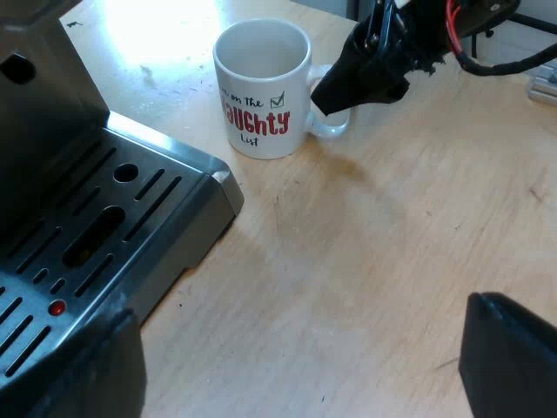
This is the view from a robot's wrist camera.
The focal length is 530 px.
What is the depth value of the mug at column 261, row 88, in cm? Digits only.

41.4

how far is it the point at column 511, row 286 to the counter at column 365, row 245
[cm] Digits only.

11.4

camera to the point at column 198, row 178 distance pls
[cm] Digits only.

40.2

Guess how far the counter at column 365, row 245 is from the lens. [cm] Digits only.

43.3

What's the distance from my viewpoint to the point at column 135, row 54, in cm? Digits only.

58.1

